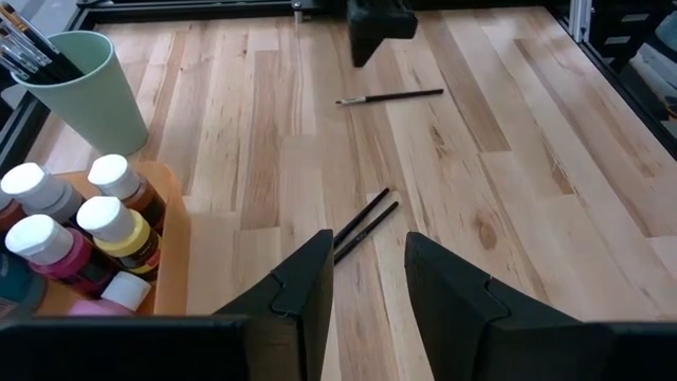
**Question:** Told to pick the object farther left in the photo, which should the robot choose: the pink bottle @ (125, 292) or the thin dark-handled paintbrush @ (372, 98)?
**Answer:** The pink bottle

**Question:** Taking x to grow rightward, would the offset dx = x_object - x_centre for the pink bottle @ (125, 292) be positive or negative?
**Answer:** Negative

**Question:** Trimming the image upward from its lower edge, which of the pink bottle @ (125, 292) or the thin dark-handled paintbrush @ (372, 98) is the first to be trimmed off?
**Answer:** The pink bottle

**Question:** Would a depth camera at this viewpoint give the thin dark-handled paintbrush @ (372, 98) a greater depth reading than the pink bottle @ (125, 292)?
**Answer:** Yes

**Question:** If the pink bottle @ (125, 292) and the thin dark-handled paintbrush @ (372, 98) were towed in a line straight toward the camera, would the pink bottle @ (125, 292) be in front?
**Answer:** Yes

